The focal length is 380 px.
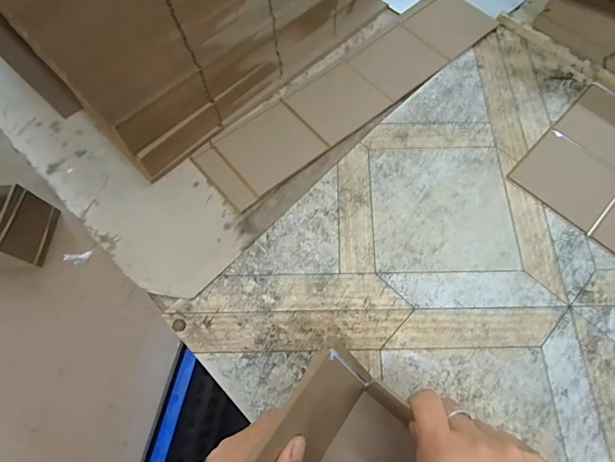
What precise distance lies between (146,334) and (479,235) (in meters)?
0.54

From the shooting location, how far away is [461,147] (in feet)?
1.49

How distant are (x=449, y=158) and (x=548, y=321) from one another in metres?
0.21

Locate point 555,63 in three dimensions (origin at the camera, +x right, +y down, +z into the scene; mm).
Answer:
(348, -236, 491)

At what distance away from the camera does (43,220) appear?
723 millimetres

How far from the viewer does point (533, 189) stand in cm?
42.2

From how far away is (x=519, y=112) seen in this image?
467 mm

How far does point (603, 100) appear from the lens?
18.00 inches

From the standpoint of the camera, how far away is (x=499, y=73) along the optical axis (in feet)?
1.62

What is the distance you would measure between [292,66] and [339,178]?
0.625 ft

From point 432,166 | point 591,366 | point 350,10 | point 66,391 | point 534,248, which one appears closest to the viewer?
point 591,366

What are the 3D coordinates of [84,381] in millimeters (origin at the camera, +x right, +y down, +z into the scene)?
(-349, 237, 636)

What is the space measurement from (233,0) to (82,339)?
1.848ft

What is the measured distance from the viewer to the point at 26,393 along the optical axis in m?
0.64

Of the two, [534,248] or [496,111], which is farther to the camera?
[496,111]

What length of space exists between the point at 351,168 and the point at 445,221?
0.13 metres

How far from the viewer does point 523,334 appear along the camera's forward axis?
0.36 m

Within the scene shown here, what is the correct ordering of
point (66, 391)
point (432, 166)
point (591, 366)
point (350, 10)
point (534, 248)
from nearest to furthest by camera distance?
point (591, 366) < point (534, 248) < point (432, 166) < point (350, 10) < point (66, 391)

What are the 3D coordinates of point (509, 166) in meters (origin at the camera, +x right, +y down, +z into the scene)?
(0.247, -0.079, 0.436)

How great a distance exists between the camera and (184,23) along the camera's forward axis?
37.7cm

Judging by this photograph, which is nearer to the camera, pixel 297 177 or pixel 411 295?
pixel 411 295

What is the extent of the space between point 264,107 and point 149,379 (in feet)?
1.52
